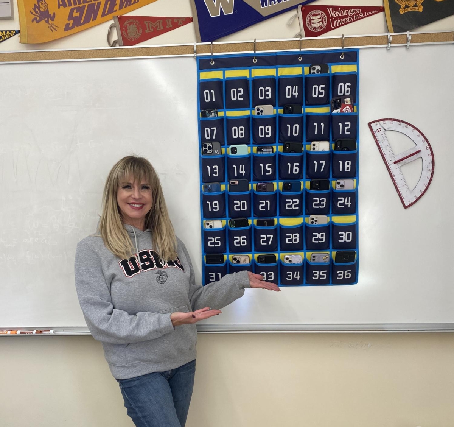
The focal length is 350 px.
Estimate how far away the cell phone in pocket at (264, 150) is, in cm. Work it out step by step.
Endpoints: (256, 150), (273, 150)
Actual size ≈ 6.8 cm
Size in the image = 273 - 256 = 17 px
Distance = focal length × actual size / size in the image = 350 × 6.8 / 17 = 140.0 cm
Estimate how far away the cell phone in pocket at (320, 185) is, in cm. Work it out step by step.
Endpoints: (309, 184), (329, 184)
Actual size ≈ 7.7 cm
Size in the image = 329 - 309 = 20 px
Distance = focal length × actual size / size in the image = 350 × 7.7 / 20 = 134.8 cm
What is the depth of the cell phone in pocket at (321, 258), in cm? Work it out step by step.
Endpoints: (310, 258), (329, 258)
Actual size ≈ 7.9 cm
Size in the image = 329 - 310 = 19 px
Distance = focal length × actual size / size in the image = 350 × 7.9 / 19 = 145.5 cm
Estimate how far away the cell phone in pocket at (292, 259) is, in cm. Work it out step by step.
Endpoints: (283, 259), (302, 259)
Actual size ≈ 7.8 cm
Size in the image = 302 - 283 = 19 px
Distance = focal length × actual size / size in the image = 350 × 7.8 / 19 = 143.7 cm
